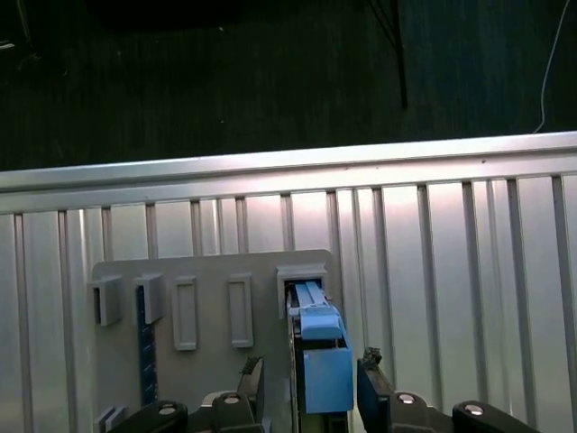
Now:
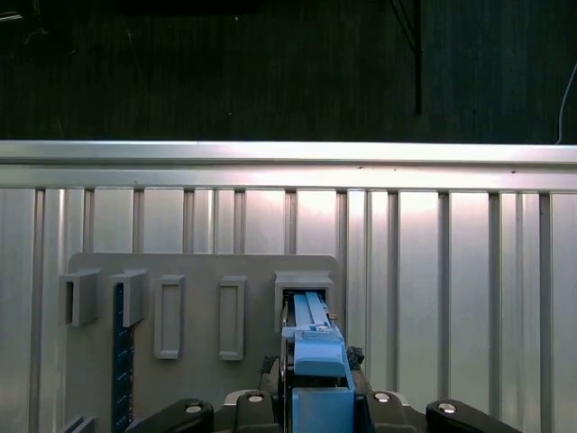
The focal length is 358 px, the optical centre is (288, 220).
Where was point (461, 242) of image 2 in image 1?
[440, 228]
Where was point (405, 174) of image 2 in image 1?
[386, 171]
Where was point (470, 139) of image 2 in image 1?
[456, 128]
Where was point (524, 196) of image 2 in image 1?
[493, 183]
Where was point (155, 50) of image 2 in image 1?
[145, 66]
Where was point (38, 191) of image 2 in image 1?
[60, 213]
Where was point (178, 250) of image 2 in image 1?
[190, 253]
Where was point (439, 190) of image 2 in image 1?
[417, 184]
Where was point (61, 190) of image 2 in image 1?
[81, 210]
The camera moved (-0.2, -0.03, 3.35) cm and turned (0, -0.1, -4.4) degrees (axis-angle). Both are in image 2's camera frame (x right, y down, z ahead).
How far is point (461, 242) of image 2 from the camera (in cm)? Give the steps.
Same point in image 1: (440, 228)
Lens distortion: small
Corrected for the turn = (440, 228) rotated by (0, 0.1, 4.4) degrees = (440, 240)
Parallax in x = 440 − 461 = -21 px
Pixels from centre = 440 − 288 = 152 px
Depth = (focal length × move right − pixels from centre × move ahead) ÷ parallax = (358 × (-0.2) − 152 × 3.35) ÷ (-21) = (-71.6 − 509.2) ÷ (-21) = -580.8 ÷ (-21) = 27.7 cm
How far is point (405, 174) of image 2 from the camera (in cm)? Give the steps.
Same point in image 1: (386, 171)
Lens distortion: small
Corrected for the turn = (386, 171) rotated by (0, 0.1, 4.4) degrees = (390, 179)
Parallax in x = 390 − 405 = -15 px
Pixels from centre = 390 − 288 = 102 px
Depth = (focal length × move right − pixels from centre × move ahead) ÷ parallax = (358 × (-0.2) − 102 × 3.35) ÷ (-15) = (-71.6 − 341.7) ÷ (-15) = -413.3 ÷ (-15) = 27.6 cm
